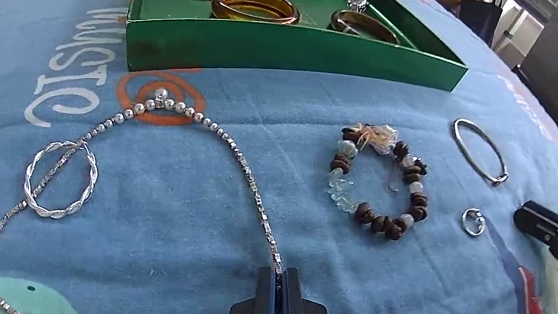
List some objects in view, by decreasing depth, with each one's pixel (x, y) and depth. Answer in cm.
1. amber bangle: [347, 21], 27.9 cm
2. silver ring: [475, 214], 17.4 cm
3. brown bead bracelet: [382, 138], 17.0 cm

